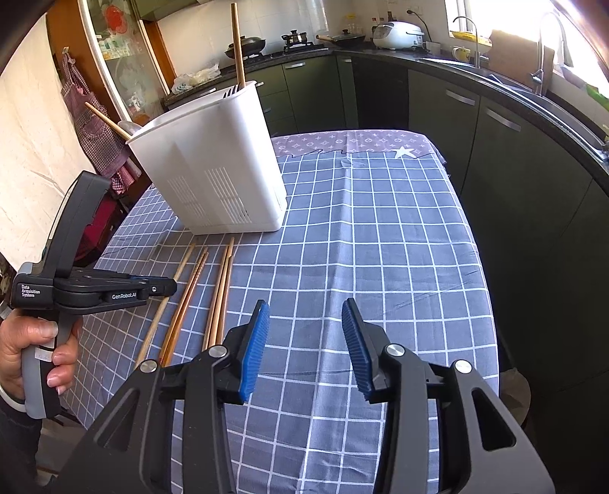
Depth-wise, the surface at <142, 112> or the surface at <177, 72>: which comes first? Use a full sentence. Of the surface at <142, 112> and the surface at <177, 72>, the lower depth value goes to the surface at <142, 112>.
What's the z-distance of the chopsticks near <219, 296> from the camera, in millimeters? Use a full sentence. The photo places the chopsticks near <219, 296> at a depth of 220mm.
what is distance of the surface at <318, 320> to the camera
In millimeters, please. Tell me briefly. The surface at <318, 320> appears at a camera distance of 191mm.
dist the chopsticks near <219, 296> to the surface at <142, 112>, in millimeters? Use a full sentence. The distance of the chopsticks near <219, 296> from the surface at <142, 112> is about 1471mm.
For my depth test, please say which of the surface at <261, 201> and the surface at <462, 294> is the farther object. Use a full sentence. Given the surface at <261, 201> and the surface at <462, 294>, the farther one from the lens is the surface at <261, 201>.
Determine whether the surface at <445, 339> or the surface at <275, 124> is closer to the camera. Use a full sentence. Comparing the surface at <445, 339> and the surface at <275, 124>, the smaller distance from the camera belongs to the surface at <445, 339>.
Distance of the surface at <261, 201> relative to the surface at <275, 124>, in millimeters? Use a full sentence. Going straight from the surface at <275, 124> to the surface at <261, 201> covers 1677mm.
